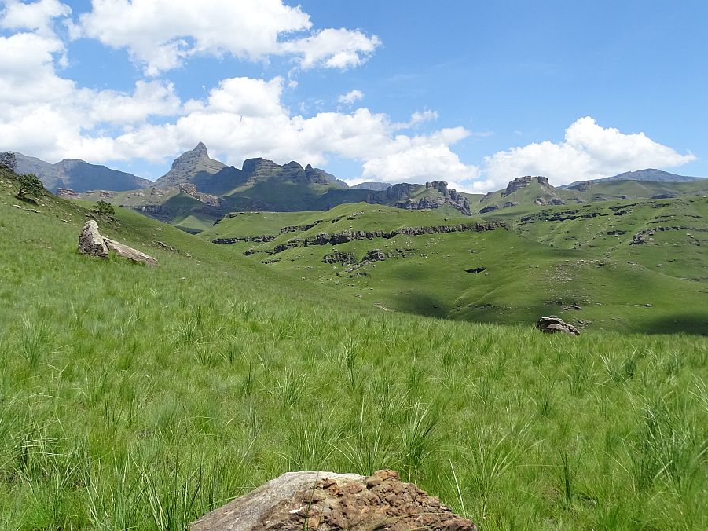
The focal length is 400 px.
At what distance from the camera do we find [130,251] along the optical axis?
89.0ft

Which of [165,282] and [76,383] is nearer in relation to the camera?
[76,383]

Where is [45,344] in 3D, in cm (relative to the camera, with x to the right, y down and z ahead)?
(-526, 135, 662)

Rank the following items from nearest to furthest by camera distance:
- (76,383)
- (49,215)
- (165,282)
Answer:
(76,383) → (165,282) → (49,215)

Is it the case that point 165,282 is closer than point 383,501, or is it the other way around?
point 383,501

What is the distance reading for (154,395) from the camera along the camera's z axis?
17.4 ft

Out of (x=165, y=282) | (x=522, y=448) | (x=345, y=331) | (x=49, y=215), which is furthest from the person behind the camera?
(x=49, y=215)

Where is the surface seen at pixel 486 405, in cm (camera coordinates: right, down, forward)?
(186, 198, 577)

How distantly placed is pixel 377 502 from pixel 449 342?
25.2 ft

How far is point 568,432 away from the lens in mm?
5032

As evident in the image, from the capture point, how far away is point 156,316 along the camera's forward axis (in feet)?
32.5

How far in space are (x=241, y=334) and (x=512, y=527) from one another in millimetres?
6971

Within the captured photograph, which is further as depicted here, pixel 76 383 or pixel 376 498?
pixel 76 383

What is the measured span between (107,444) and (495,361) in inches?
267

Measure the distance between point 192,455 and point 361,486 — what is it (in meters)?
1.77

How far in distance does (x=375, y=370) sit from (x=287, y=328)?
11.5 ft

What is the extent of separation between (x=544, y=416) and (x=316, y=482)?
405cm

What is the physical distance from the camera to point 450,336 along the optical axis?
11.1 metres

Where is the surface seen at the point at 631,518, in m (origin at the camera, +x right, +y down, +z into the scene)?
(2.17, 2.00, 3.27)

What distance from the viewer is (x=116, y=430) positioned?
405 centimetres

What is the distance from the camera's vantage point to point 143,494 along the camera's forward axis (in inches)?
109

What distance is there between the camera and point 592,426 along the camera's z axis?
5319 mm

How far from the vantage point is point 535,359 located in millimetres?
8772
